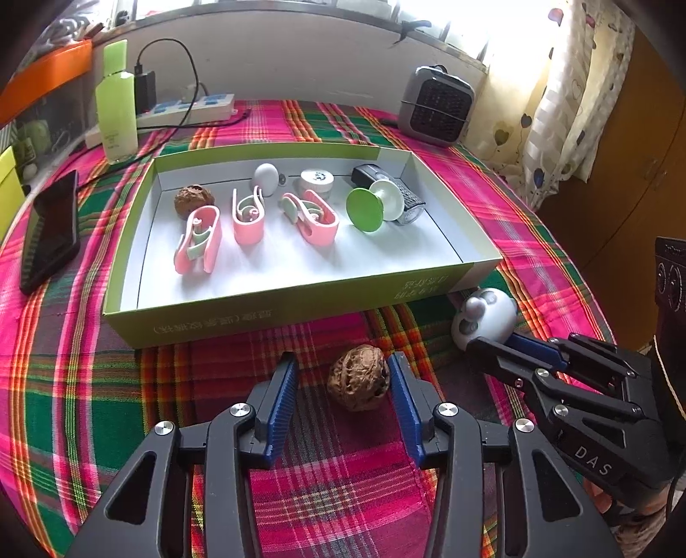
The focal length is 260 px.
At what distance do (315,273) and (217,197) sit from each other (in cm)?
10.6

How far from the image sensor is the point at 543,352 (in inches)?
4.86

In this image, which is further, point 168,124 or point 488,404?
point 168,124

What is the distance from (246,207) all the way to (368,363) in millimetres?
128

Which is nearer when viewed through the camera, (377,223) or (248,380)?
(248,380)

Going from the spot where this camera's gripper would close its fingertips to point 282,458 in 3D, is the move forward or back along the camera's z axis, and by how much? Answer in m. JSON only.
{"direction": "back", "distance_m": 0.031}

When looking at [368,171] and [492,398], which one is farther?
[368,171]

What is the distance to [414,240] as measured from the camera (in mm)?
204

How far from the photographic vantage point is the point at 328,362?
0.132m

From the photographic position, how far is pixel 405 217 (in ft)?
0.651

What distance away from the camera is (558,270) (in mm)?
250

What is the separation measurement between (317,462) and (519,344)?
13.6 centimetres

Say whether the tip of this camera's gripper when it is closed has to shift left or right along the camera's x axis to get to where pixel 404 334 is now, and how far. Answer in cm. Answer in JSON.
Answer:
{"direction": "right", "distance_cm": 3.7}

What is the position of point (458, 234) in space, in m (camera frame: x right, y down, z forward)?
(0.096, -0.048, 0.202)

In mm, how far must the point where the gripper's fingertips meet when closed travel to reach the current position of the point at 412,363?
41

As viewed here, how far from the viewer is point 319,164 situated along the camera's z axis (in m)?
0.216

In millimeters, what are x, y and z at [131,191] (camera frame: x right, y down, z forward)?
(-195, -93, 172)

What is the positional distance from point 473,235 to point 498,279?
0.051 meters

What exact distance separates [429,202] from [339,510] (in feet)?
0.794

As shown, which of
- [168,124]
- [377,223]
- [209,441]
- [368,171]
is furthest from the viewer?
[168,124]

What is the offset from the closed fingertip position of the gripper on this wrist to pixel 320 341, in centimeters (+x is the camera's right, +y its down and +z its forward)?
(-1.1, -0.8, 0.8)

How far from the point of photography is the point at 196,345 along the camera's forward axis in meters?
0.119

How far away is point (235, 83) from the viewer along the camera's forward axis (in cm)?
37.8

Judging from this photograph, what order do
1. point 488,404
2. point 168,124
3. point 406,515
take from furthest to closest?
point 168,124, point 488,404, point 406,515

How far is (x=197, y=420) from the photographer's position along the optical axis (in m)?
0.099

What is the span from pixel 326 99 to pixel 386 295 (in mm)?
541

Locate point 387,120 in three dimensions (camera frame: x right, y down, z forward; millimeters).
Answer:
(79, -305, 395)
